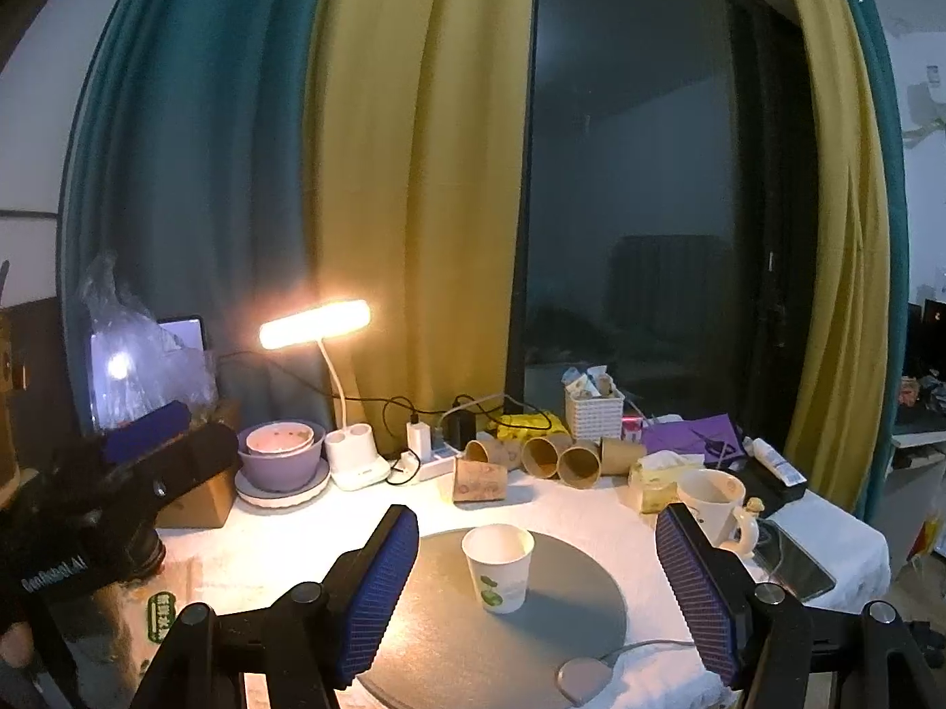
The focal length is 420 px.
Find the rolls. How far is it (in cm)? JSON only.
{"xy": [577, 463], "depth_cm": 71.4}
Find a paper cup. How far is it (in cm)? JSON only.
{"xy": [497, 569], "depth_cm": 38.3}
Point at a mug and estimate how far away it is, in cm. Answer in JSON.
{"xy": [710, 505], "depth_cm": 48.8}
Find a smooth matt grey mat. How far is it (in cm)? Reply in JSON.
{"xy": [577, 627], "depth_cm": 39.4}
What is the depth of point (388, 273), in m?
0.661
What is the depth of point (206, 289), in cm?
54.9
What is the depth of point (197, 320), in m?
0.548
